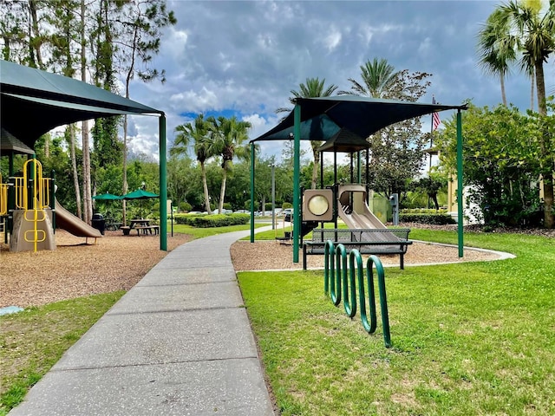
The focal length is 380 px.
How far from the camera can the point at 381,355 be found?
3.05m

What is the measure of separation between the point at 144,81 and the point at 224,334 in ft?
65.8

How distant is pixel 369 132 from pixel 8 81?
9416 millimetres

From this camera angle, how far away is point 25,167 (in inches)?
429

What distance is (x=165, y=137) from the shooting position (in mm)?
11188

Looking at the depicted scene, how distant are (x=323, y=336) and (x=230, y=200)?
46.7 meters

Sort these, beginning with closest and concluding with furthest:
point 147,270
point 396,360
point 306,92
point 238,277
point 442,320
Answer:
point 396,360 < point 442,320 < point 238,277 < point 147,270 < point 306,92

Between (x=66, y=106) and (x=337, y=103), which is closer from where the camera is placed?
(x=337, y=103)

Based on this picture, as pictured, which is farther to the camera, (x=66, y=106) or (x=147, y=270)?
(x=66, y=106)

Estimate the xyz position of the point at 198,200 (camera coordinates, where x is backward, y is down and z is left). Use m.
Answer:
(-46.41, -0.91, 9.81)

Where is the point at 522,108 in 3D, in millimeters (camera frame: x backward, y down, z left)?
(-14945, -3955, -9758)

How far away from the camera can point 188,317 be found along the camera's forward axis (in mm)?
4184

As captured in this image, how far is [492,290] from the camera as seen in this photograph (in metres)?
5.30

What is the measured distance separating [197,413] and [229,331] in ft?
4.70

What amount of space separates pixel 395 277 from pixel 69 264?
7.01m

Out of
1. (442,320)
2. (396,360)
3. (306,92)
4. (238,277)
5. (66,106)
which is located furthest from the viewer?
(306,92)

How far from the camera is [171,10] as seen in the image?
19984 mm

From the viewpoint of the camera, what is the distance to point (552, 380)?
2629 millimetres

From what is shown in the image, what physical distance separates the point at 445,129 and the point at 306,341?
585 inches

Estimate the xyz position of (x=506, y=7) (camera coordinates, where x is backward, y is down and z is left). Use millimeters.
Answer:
(-14562, -7792, -8869)

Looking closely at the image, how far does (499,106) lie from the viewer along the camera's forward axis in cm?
1512

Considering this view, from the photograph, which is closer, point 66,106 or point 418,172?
point 66,106

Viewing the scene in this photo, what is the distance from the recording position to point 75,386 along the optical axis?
261 cm
